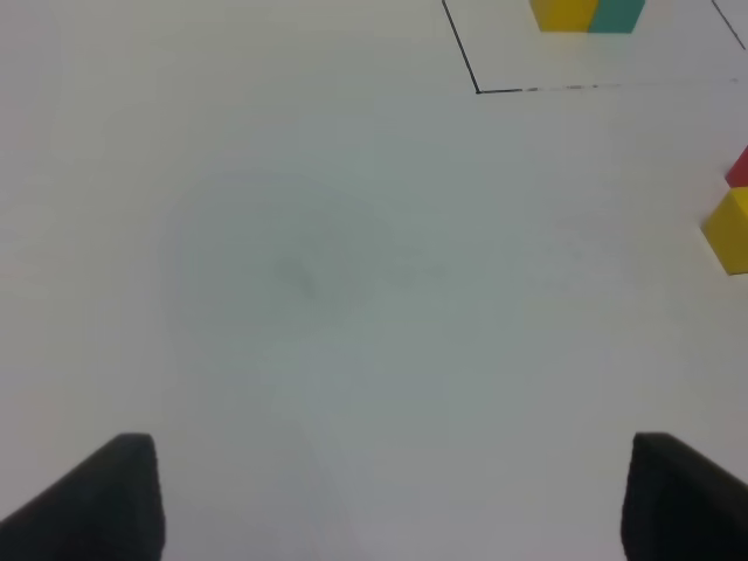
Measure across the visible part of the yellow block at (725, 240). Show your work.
True size ≈ 4.5 cm
Opposite edges: (725, 196), (725, 269)
Size in the image = 269 - 196 = 73 px
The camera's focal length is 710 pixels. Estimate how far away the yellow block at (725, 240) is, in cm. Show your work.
Depth = focal length · true size / size in the image = 710 · 4.5 / 73 = 43.8 cm
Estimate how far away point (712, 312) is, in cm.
42.4
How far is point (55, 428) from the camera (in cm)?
34.4
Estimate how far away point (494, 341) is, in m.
0.397
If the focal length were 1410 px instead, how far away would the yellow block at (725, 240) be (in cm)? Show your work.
Depth = focal length · true size / size in the image = 1410 · 4.5 / 73 = 86.9 cm
